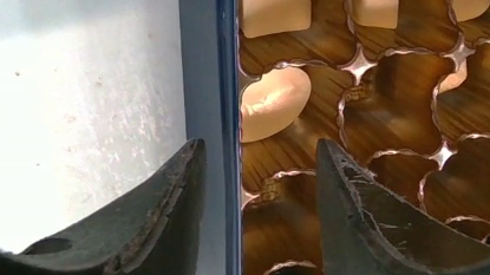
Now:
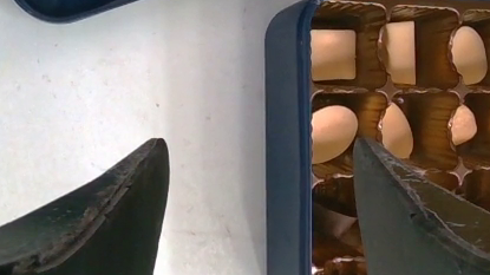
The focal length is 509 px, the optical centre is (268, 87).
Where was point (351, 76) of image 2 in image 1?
[304, 24]
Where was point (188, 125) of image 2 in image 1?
[69, 96]
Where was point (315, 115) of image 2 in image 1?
[252, 86]
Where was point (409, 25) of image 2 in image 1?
out of view
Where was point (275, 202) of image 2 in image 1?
hidden
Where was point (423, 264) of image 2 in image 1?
on the gripper
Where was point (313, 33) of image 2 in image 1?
out of view
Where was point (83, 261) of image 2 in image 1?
on the gripper
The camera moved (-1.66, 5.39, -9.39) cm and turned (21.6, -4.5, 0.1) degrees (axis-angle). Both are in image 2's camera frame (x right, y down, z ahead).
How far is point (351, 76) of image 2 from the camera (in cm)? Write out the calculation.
Same point in image 1: (304, 24)
Lens distortion: small
Corrected for the turn = (304, 24) rotated by (-21.6, 4.5, -0.1) degrees = (346, 219)
Parallax in y = 219 − 76 = 143 px
Pixels from centre = 219 − 87 = 132 px
Depth = (focal length × move down − pixels from centre × move ahead) ÷ parallax = (509 × 5.39 − 132 × (-9.39)) ÷ 143 = (2743.51 − (-1239.48)) ÷ 143 = 3982.99 ÷ 143 = 27.9 cm
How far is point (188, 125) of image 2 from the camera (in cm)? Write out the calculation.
Same point in image 1: (69, 96)
Lens distortion: small
Corrected for the turn = (69, 96) rotated by (-21.6, 4.5, -0.1) degrees = (100, 296)
Parallax in y = 296 − 125 = 171 px
Pixels from centre = 296 − 87 = 209 px
Depth = (focal length × move down − pixels from centre × move ahead) ÷ parallax = (509 × 5.39 − 209 × (-9.39)) ÷ 171 = (2743.51 − (-1962.51)) ÷ 171 = 4706.02 ÷ 171 = 27.5 cm
